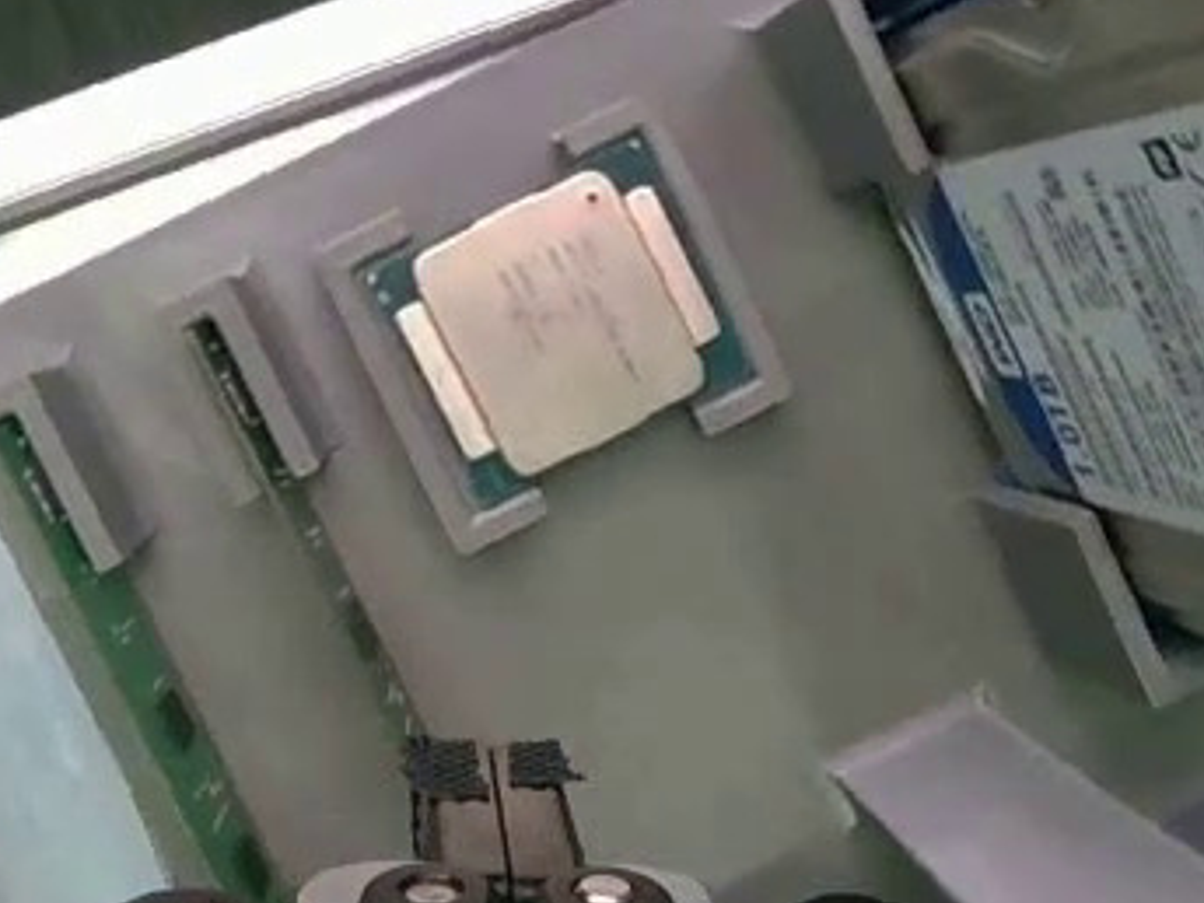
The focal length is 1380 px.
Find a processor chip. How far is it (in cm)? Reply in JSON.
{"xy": [547, 299], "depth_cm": 23.5}
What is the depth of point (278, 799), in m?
0.250
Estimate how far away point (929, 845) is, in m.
0.217
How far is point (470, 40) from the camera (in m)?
0.254
